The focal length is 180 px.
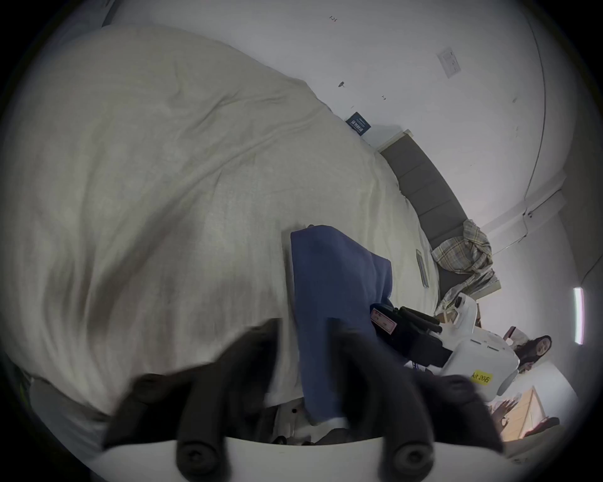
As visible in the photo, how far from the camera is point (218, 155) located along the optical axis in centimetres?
17.8

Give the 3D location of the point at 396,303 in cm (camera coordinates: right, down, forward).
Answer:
(21.0, 13.8, 34.6)

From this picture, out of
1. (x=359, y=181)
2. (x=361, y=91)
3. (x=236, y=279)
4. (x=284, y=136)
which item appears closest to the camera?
(x=236, y=279)

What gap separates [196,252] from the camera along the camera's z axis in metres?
0.129

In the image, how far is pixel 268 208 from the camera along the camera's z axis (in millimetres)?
204

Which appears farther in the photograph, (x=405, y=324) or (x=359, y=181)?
(x=359, y=181)

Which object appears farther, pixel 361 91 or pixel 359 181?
pixel 361 91

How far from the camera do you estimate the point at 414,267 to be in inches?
21.86

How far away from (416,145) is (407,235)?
79.5 centimetres

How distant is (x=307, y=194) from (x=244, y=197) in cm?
11.9

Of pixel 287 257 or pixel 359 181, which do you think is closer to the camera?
pixel 287 257

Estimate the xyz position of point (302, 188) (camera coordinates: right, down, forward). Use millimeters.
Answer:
(1, -82, 270)

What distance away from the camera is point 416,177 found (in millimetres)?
905

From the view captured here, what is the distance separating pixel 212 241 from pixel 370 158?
2.661 ft

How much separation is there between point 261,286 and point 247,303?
0.91 inches

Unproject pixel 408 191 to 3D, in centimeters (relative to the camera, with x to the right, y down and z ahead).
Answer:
(64.7, -30.4, 93.6)

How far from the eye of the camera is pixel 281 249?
0.197 metres

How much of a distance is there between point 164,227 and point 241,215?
78 millimetres

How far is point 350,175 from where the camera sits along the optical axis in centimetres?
45.2

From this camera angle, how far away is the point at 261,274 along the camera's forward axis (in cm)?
16.5

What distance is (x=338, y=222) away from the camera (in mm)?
307

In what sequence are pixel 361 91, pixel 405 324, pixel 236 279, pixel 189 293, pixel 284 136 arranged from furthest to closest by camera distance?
pixel 361 91, pixel 284 136, pixel 405 324, pixel 236 279, pixel 189 293

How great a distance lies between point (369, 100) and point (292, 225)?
1.211 metres
